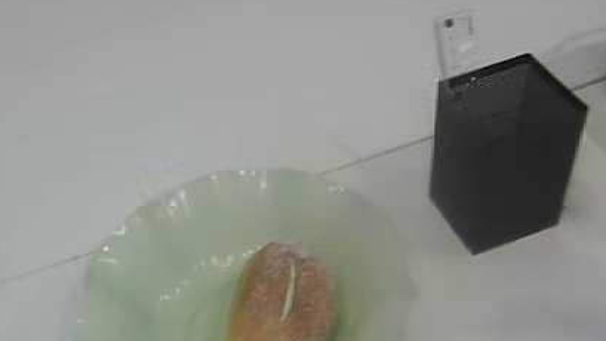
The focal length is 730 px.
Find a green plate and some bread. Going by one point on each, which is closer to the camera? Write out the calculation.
Green plate: pixel (162, 277), depth ≈ 53.2 cm
Bread: pixel (283, 307), depth ≈ 44.8 cm
Depths: 44.8 < 53.2
Answer: bread
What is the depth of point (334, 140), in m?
0.643
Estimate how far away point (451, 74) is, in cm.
50.5
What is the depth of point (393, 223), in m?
0.568
